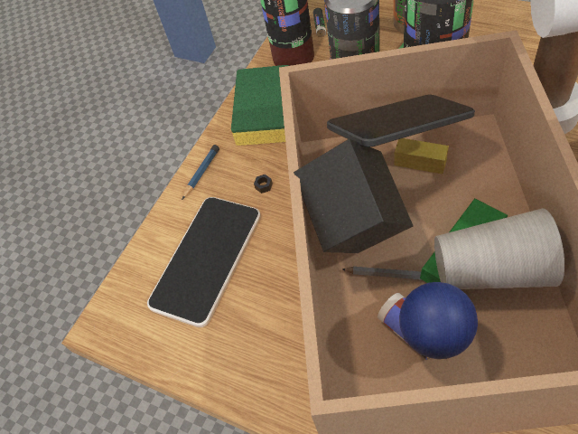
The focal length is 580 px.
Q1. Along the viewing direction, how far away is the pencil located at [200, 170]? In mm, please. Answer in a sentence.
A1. Measured from the camera, the pencil located at [200, 170] is 724 millimeters away.

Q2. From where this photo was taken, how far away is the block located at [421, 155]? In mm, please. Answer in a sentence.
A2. Along the camera's viewing axis, the block located at [421, 155] is 664 millimeters out.

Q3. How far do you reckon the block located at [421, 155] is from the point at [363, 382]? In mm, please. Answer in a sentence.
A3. The distance of the block located at [421, 155] from the point at [363, 382] is about 265 millimeters.

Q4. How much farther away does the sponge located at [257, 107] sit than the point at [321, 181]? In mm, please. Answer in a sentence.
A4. The difference in camera distance, the sponge located at [257, 107] minus the point at [321, 181], is 199 millimeters.

